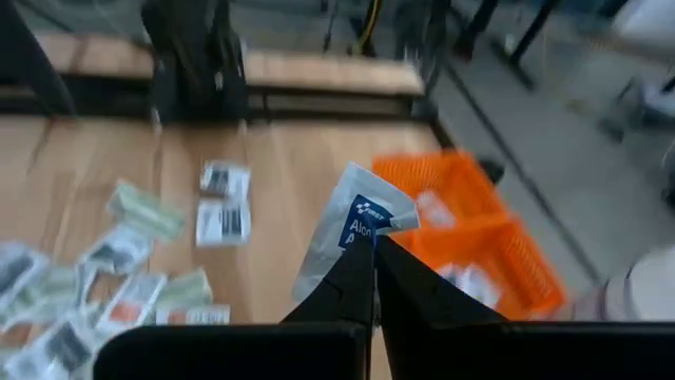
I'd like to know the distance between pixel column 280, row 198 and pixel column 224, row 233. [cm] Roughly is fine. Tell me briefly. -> About 8 cm apart.
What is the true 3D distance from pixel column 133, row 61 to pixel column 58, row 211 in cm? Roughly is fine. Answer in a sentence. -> The distance is about 27 cm.
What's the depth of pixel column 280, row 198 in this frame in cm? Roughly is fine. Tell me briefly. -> Estimated at 42 cm.
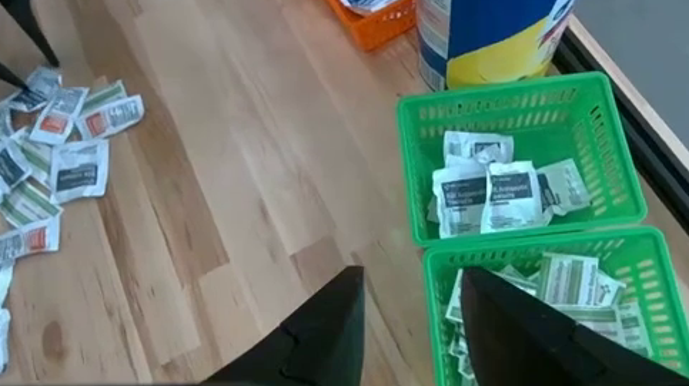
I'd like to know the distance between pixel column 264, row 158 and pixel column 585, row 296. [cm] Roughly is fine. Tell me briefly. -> About 27 cm apart.
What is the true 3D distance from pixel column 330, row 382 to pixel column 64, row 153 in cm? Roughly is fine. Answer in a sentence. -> The distance is about 45 cm.
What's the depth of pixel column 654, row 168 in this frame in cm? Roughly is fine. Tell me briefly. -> Estimated at 33 cm.
